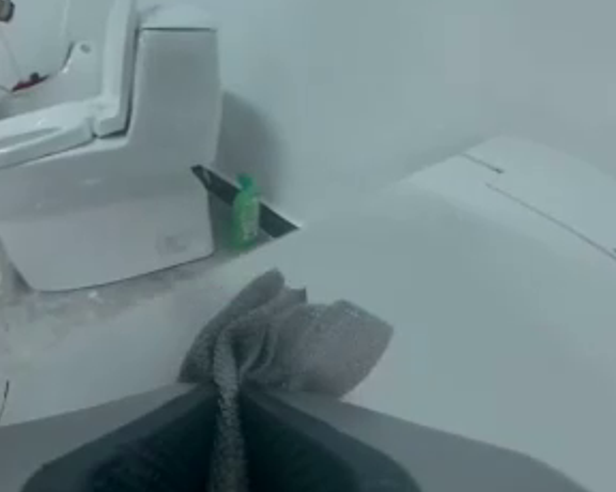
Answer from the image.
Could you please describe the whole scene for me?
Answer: A gripper at the bottom of the view is holding a bunched grey cloth in what appears to be a bathroom. A white toilet stands at the left, with a green bottle on the floor beside it. The walls and other surfaces around them are mostly white.
Depth estimate for the surface at (54, 103), please. In centimetres, please.
Answer: 114.0 centimetres
Which is closer: the surface at (56, 127), the surface at (296, 167)?
Answer: the surface at (56, 127)
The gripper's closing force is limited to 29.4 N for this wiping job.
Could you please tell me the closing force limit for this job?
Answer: 29.4 N
Which of the surface at (37, 105) and the grey cloth @ (266, 356) is the camera farther from?
Answer: the surface at (37, 105)
How much is the distance from the grey cloth @ (266, 356) to the surface at (296, 167)? In centimetres, please.
Answer: 78.6 centimetres
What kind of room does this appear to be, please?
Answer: A bathroom
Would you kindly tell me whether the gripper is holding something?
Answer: Yes, the gripper is holding something.
